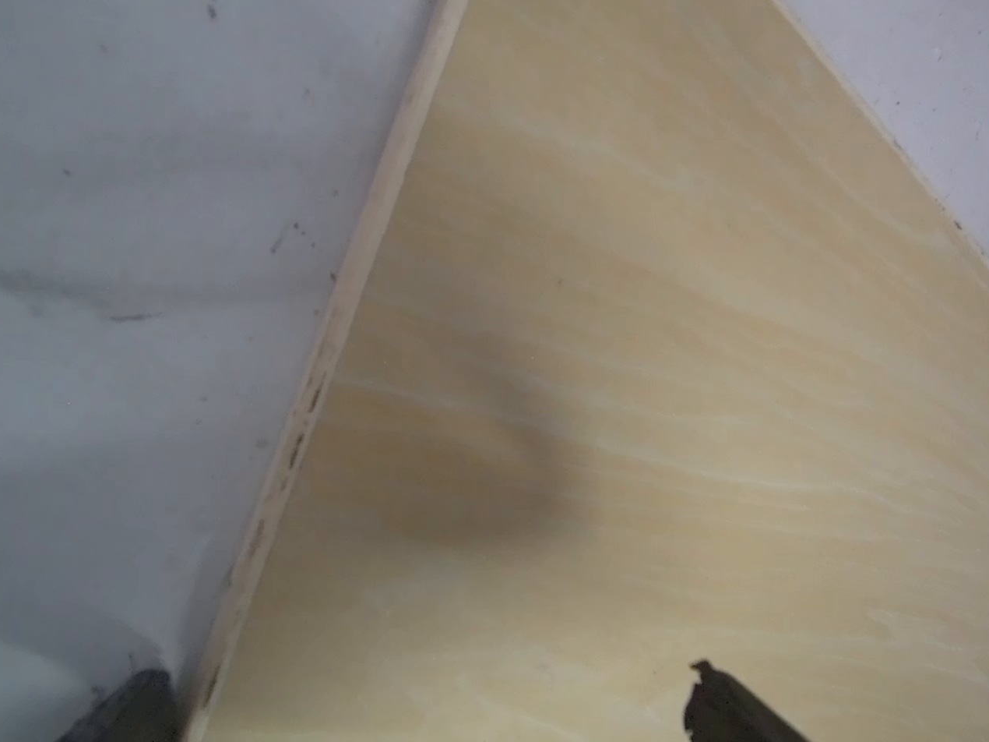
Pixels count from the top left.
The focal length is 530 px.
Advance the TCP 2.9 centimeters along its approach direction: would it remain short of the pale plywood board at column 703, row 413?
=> yes
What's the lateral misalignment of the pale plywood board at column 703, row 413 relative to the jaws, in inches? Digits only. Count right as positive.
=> +2.7
